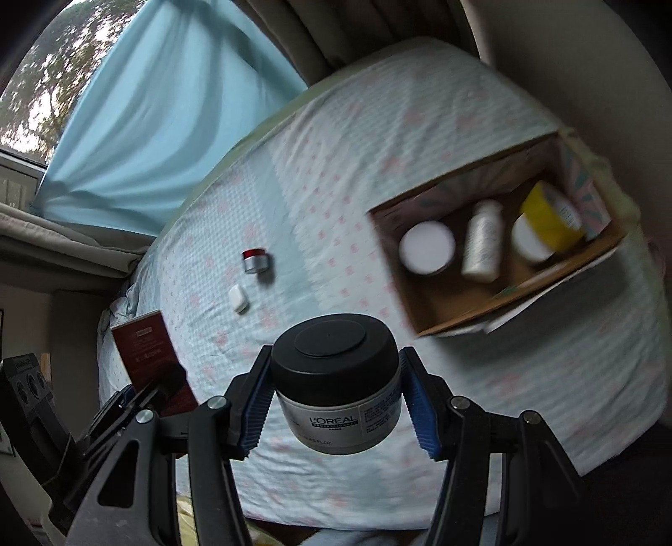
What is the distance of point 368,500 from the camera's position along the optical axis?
334mm

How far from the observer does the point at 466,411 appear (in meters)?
0.064

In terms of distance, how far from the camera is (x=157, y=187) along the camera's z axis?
2.892ft

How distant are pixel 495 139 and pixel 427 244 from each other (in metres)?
0.253

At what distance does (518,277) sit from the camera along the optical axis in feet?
0.975

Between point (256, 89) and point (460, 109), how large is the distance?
2.389 ft

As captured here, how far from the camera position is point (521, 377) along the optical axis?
0.272m

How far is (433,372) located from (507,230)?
0.233m

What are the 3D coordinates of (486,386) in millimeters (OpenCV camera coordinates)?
(206, 137, 296)

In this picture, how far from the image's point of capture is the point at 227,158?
2.235 ft

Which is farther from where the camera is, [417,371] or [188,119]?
[188,119]

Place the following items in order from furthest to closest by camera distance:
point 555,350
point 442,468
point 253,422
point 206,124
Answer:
1. point 206,124
2. point 442,468
3. point 555,350
4. point 253,422

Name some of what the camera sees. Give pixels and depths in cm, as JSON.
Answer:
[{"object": "open cardboard box", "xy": [441, 311], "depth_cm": 34.6}, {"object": "small red-lidded silver jar", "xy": [255, 261], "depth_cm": 49.5}, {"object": "white earbud case", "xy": [240, 298], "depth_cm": 53.1}, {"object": "blue curtain", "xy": [147, 118], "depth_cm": 58.9}]

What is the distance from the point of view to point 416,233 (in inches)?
12.89

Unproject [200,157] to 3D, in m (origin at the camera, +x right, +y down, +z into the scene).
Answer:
(-0.566, -0.538, 0.862)

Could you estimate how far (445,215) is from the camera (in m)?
0.355

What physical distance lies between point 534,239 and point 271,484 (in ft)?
2.153

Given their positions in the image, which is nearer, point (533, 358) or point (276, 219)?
point (533, 358)
